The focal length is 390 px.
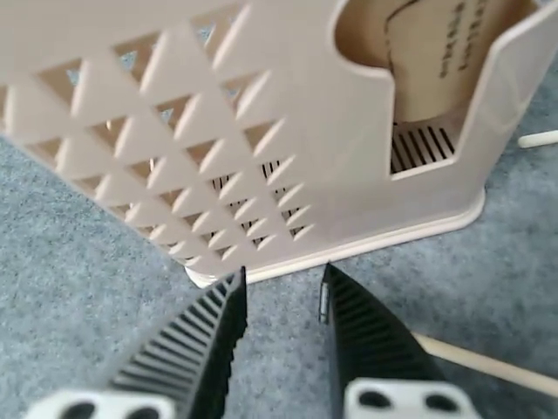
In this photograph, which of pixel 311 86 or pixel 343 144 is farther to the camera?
pixel 343 144

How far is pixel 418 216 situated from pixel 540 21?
0.091 meters

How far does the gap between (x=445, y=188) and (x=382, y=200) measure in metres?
0.025

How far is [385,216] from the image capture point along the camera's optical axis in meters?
0.158

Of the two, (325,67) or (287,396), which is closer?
(325,67)

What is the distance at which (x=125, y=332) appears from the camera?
0.634 feet

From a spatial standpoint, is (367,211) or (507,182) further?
(507,182)

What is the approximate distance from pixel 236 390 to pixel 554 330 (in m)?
0.130

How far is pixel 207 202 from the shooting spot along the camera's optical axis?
0.126 metres

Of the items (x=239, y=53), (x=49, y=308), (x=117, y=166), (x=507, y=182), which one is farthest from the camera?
(x=49, y=308)

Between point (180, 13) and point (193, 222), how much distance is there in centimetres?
8.1

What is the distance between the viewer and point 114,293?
0.670ft

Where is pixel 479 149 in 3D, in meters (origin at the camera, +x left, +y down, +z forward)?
(-0.066, -0.020, 0.130)

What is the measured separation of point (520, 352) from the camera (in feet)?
0.497

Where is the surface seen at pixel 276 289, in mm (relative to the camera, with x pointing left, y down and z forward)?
(1, 37, 185)

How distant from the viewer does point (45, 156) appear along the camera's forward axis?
3.74 inches

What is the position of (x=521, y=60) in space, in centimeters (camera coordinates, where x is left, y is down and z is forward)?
(-6.0, -3.7, 9.7)

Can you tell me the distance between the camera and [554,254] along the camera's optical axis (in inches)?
6.47

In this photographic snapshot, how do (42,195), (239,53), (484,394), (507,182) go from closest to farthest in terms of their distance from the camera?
(239,53)
(484,394)
(507,182)
(42,195)

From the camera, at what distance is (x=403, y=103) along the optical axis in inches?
4.30

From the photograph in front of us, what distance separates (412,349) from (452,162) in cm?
7.1

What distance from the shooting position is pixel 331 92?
3.63 inches

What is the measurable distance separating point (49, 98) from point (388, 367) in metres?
0.089
